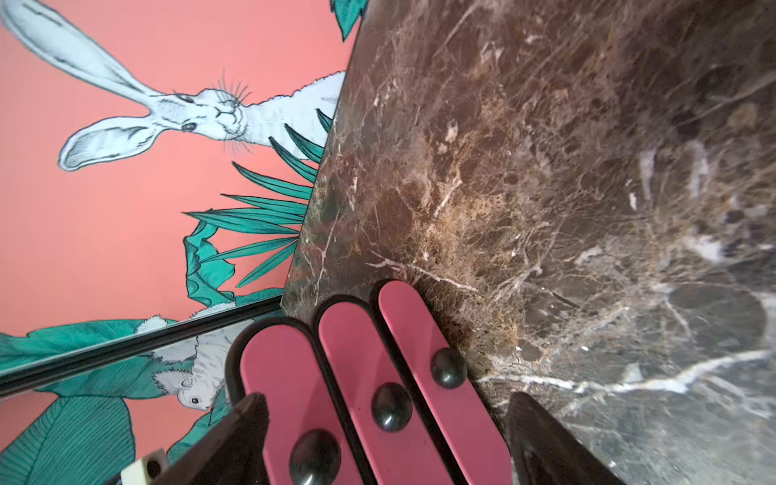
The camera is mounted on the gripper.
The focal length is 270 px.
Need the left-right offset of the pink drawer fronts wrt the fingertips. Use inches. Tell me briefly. Measured left/right from the fingertips, the pink drawer fronts sits 1.2 inches to the left.
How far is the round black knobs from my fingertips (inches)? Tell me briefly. The gap between the jaw tips and the round black knobs is about 4.2 inches.
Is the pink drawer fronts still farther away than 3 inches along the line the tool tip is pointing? Yes.
